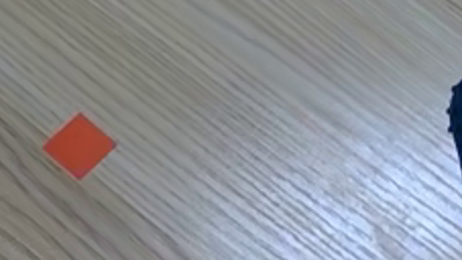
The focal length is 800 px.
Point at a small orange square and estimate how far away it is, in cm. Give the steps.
Position in the image: (78, 147)
Edges: (61, 164), (97, 128)
Apparent size = √((97 − 61)² + (164 − 128)²) = 51 px
True size ≈ 2.0 cm
Depth = focal length × true size / apparent size = 800 × 2.0 / 51 = 31.4 cm
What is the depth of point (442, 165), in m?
0.333
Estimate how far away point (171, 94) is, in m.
0.324
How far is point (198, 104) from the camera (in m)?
0.324
